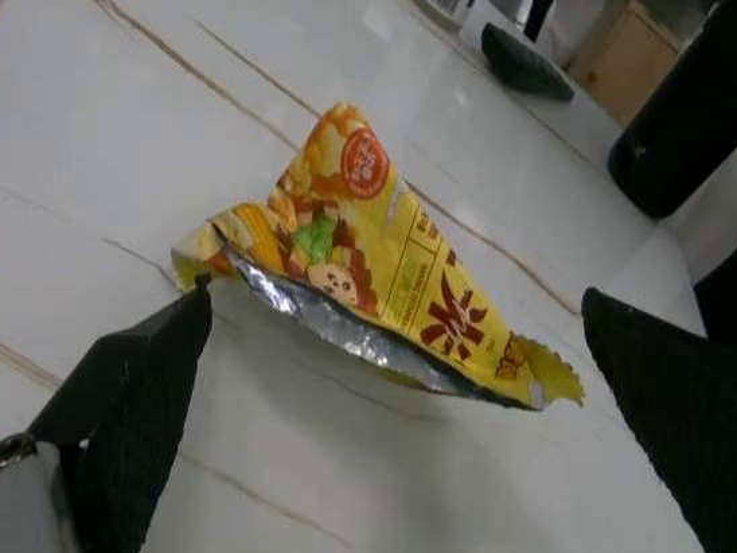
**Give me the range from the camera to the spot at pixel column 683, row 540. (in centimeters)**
18.8

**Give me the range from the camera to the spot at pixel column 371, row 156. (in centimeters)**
14.0

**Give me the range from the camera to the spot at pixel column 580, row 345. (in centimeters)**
22.9

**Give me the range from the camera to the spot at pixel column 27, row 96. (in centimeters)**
14.0

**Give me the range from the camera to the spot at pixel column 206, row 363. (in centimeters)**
12.3

